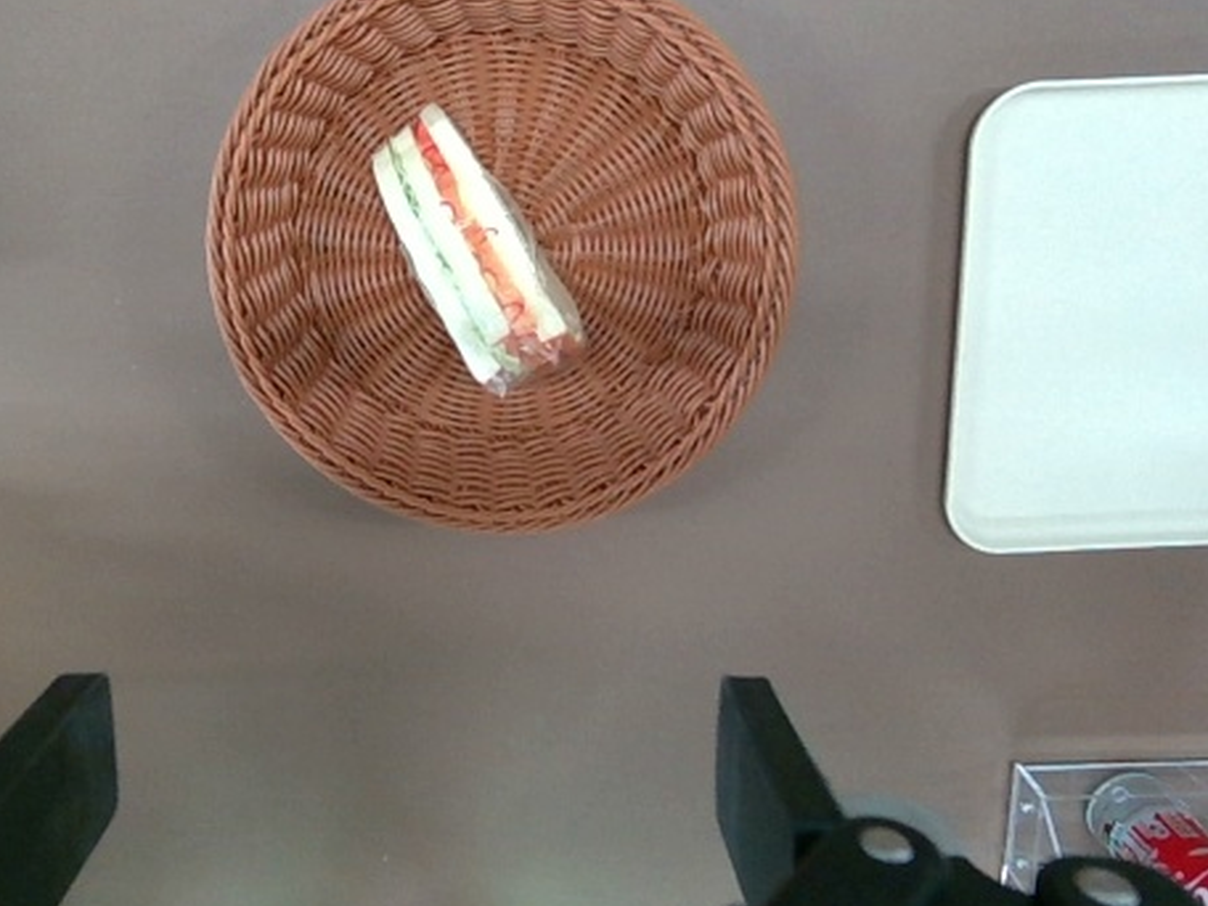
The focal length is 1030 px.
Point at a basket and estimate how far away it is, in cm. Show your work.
Location: (589, 91)
Edge pixels: (294, 31), (709, 447)
Apparent span = sqrt((709 - 294)^2 + (447 - 31)^2) = 588 px
True span ≈ 29.2 cm
Depth = focal length * true span / apparent span = 1030 * 29.2 / 588 = 51.1 cm
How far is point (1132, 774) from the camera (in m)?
0.637
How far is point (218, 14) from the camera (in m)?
0.538
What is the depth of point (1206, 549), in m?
0.604
